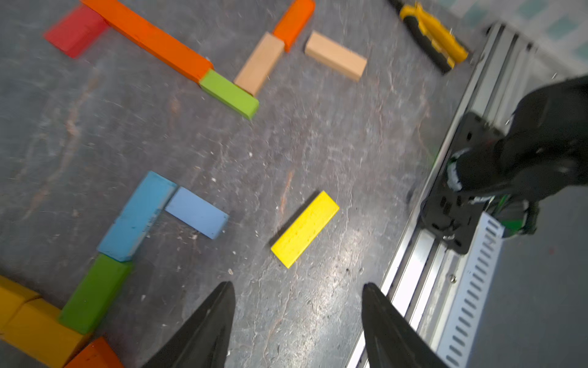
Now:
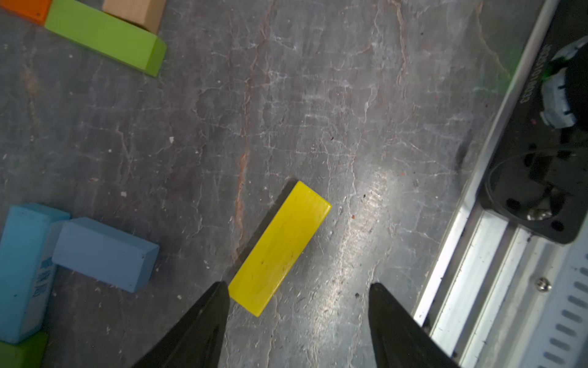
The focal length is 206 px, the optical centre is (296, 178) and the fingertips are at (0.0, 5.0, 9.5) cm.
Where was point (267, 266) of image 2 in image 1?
[298, 237]
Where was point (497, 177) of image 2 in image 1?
[427, 210]
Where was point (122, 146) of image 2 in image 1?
[220, 151]
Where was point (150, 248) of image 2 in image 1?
[226, 215]
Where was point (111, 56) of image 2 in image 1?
[231, 104]
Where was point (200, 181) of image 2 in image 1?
[262, 181]
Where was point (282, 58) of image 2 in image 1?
[319, 126]
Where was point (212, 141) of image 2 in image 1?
[274, 160]
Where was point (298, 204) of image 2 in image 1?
[321, 203]
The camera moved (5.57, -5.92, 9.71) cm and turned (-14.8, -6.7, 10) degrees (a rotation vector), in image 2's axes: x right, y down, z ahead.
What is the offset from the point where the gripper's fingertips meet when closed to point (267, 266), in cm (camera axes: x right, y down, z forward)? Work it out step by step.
Match in image 1: (298, 237)
Lens distortion: small
With the camera's turn undone = (298, 237) rotated by (14.8, 6.7, -10) degrees = (327, 179)
Parallax in y = 179 − 266 = -87 px
Pixels from centre = 179 − 178 = 1 px
Depth = (focal length × move down − pixels from centre × move ahead) / parallax = (206 × (-5.92) − 1 × 9.71) / (-87) = (-1219.52 − 9.71) / (-87) = -1229.23 / (-87) = 14.1 cm
Right of the camera ≈ -2.0 cm
Down from the camera ≈ 5.6 cm
Offset = (right, down, depth) − fingertips = (-2.0, 5.6, 14.1) − (0.0, 5.0, 9.5) = (-2.0, 0.6, 4.6) cm
Would the fingertips close on that exact spot? no
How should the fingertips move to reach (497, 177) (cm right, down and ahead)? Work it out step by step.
Match in image 1: (427, 210)
Lens distortion: small
With the camera's turn undone = (427, 210) rotated by (14.8, 6.7, -10) degrees = (464, 129)
Parallax in y = 129 − 177 = -48 px
Pixels from centre = 129 − 178 = -49 px
Depth = (focal length × move down − pixels from centre × move ahead) / parallax = (206 × (-5.92) − (-49) × 9.71) / (-48) = (-1219.52 − (-475.79)) / (-48) = -743.73 / (-48) = 15.5 cm
Right of the camera = (x − centre x) × depth / focal length = (497 − 296) × 15.5 / 206 = 15.1 cm
Down from the camera = (y − centre y) × depth / focal length = (177 − 178) × 15.5 / 206 = -0.1 cm
Offset = (right, down, depth) − fingertips = (15.1, -0.1, 15.5) − (0.0, 5.0, 9.5) = (15.1, -5.1, 6.0) cm
Would the fingertips close on that exact spot? no
